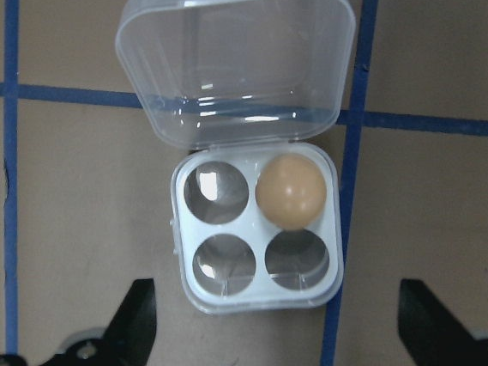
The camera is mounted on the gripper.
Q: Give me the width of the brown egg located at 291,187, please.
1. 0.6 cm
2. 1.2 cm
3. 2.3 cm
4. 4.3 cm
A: 4
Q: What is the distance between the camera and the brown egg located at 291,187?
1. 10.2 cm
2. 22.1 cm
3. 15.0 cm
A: 2
